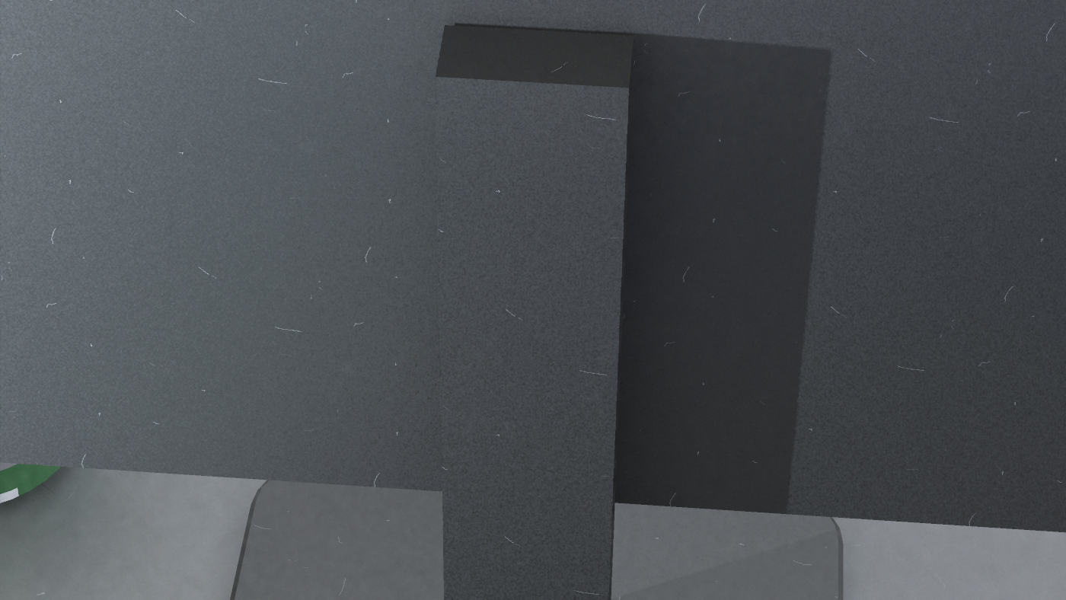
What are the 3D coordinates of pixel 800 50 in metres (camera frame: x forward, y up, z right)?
(0.820, 0.072, 0.077)

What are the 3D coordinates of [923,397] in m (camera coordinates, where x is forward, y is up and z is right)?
(0.906, -0.031, 0.125)

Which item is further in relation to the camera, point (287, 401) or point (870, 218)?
point (287, 401)

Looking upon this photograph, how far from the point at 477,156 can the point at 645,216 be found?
69 millimetres

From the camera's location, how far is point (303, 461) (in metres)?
0.948

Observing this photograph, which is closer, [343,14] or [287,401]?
[343,14]

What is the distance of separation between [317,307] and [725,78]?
0.522 ft

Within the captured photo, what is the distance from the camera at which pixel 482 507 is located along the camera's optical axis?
3.012ft

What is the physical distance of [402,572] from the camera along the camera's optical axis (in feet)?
3.375

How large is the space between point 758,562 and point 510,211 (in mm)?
250

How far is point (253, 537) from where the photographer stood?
3.414ft

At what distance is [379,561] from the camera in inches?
40.65

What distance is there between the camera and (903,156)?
2.765 feet

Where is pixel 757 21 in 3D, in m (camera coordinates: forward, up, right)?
(0.815, 0.080, 0.064)

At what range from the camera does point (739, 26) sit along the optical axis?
816 millimetres

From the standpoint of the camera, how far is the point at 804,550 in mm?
1038

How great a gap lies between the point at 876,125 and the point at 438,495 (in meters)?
0.289

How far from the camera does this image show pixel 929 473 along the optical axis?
3.045 ft

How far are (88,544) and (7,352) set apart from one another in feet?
0.476
